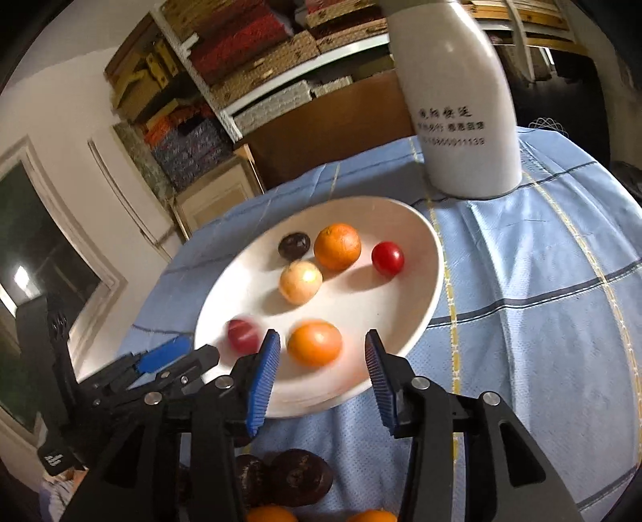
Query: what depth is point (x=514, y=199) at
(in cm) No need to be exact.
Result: 21 centimeters
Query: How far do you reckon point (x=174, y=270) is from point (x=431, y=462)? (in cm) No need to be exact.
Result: 62 centimeters
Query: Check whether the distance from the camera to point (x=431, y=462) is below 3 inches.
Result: yes
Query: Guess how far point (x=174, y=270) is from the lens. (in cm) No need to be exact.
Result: 52 centimeters
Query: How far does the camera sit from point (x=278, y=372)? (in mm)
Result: 195 millimeters
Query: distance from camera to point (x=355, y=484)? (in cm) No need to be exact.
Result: 11 centimeters
